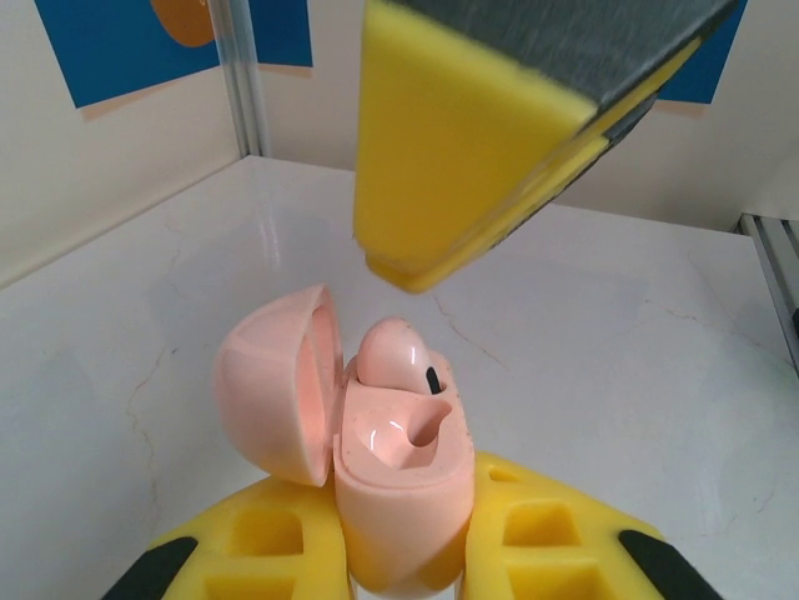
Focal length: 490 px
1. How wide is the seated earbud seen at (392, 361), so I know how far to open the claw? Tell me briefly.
The real-world width of the seated earbud seen at (392, 361) is close to 1.3 cm.
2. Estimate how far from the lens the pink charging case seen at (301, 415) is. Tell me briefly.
The pink charging case seen at (301, 415) is at a depth of 6.4 cm.
